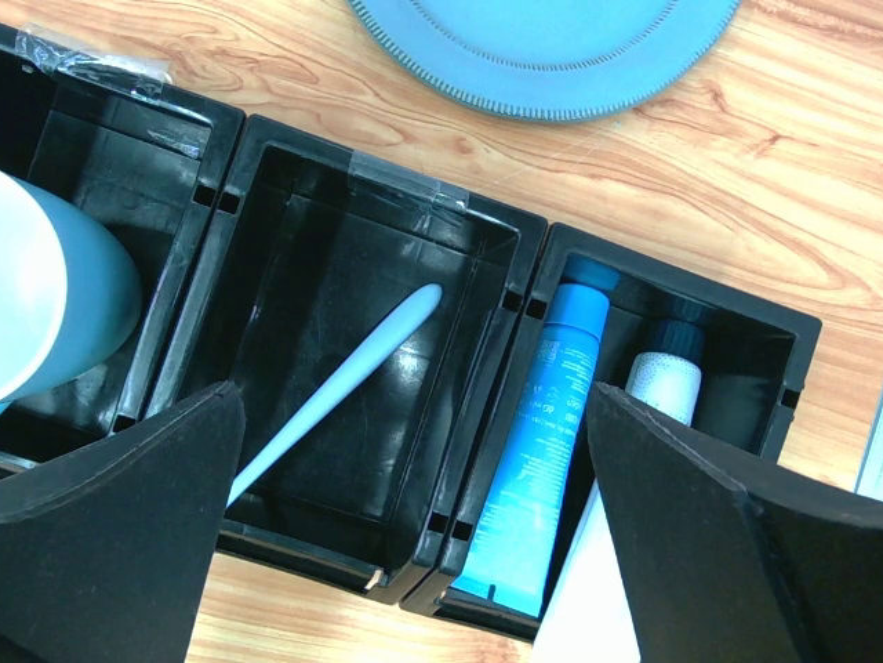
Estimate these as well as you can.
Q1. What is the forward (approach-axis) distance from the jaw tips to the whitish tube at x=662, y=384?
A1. About 3in, forward only.

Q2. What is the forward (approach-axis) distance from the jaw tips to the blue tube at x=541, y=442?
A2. About 2in, forward only.

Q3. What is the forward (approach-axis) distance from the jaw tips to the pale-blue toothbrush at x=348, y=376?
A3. About 3in, forward only.

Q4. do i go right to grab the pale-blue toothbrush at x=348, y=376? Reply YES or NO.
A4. NO

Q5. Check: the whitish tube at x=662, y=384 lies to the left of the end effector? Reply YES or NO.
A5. NO

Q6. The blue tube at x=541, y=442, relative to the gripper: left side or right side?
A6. That's right.

